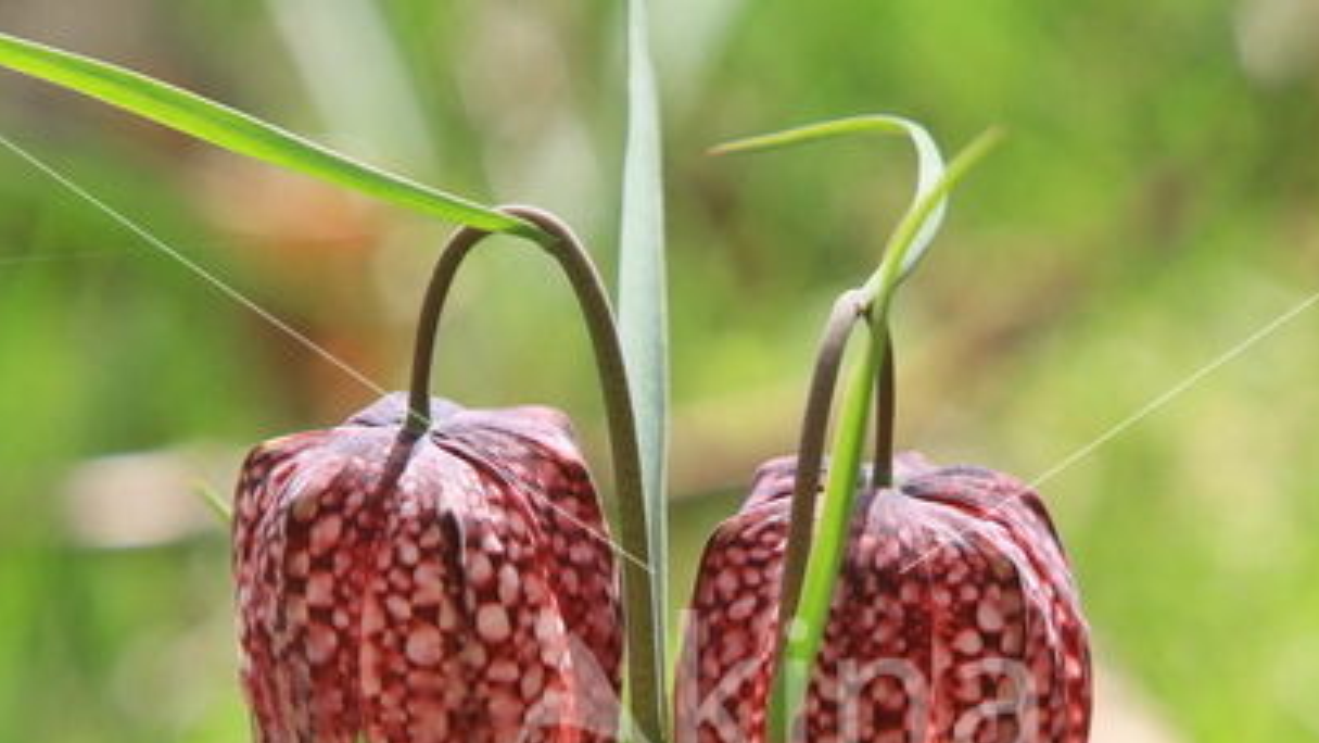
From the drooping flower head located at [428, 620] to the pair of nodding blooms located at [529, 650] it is 0.9 centimeters.
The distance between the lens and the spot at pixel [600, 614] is 44.2 centimeters.
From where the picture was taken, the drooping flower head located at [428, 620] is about 43.3 centimeters away.
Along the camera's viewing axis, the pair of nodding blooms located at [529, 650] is 43.4 centimeters out.
